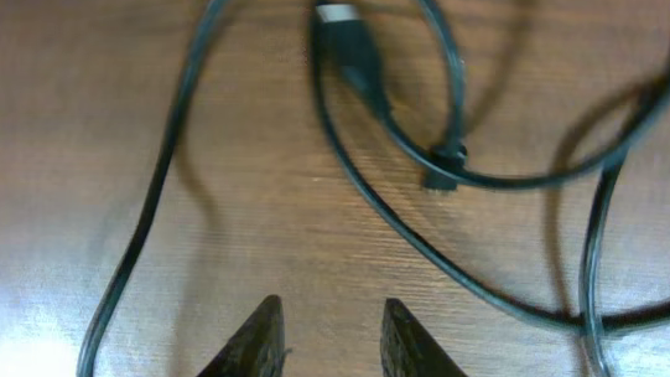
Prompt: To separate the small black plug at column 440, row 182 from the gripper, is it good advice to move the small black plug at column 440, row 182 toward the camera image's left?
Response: no

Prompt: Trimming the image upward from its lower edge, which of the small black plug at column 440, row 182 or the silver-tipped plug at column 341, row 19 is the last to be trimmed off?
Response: the silver-tipped plug

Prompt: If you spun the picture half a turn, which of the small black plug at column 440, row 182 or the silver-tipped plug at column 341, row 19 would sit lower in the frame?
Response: the silver-tipped plug

